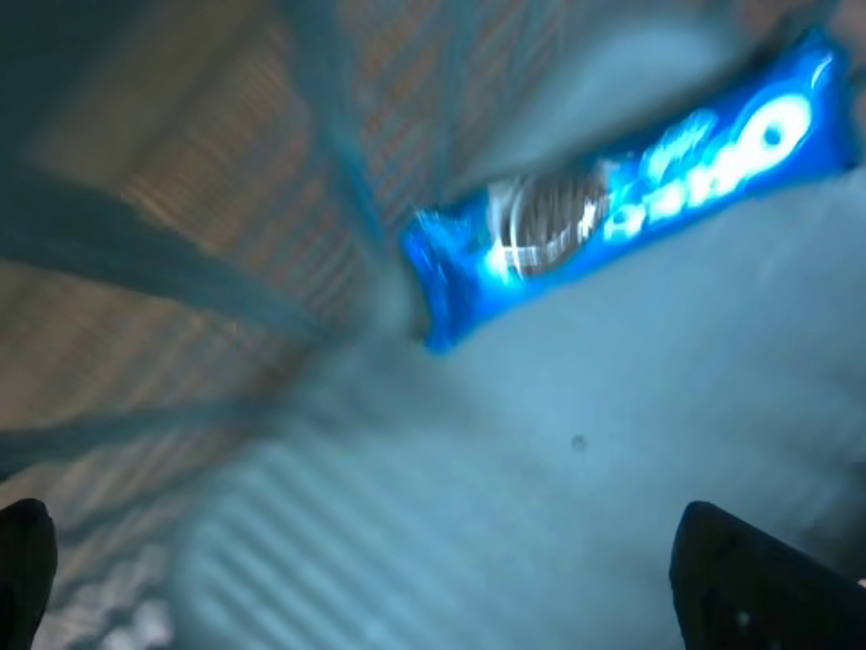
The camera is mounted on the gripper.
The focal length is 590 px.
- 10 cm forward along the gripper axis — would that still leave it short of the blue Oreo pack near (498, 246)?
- yes
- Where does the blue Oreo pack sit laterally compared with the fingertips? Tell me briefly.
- About 5.7 cm to the right, I think.
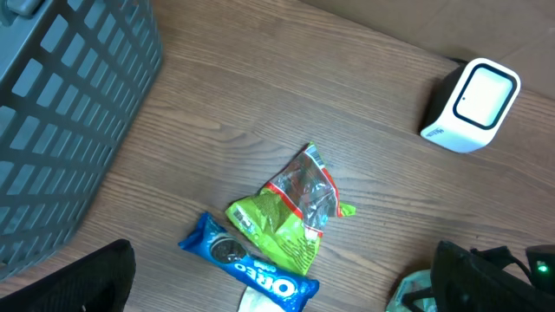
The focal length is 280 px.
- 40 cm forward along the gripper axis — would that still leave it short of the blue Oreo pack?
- no
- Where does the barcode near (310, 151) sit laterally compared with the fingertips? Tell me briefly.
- About 4.7 cm to the right, I think.
